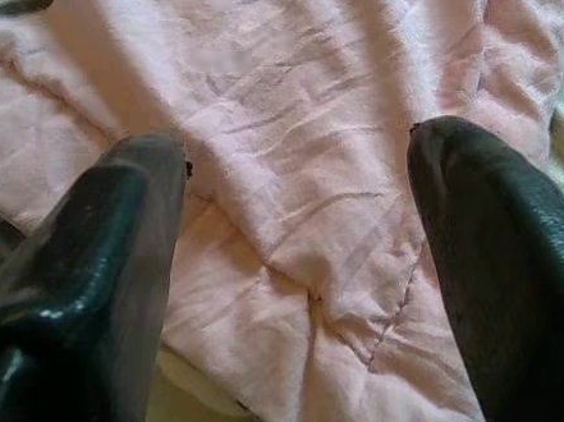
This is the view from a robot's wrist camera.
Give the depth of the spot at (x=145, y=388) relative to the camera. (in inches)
It's 3.0in away.
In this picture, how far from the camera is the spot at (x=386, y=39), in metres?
Looks like 0.235m.
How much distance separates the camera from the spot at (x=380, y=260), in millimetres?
205mm.
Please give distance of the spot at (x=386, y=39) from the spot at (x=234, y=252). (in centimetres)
That's roughly 12.1cm.
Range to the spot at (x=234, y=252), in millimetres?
It's about 211mm away.
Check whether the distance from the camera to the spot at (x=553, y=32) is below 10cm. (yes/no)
No.
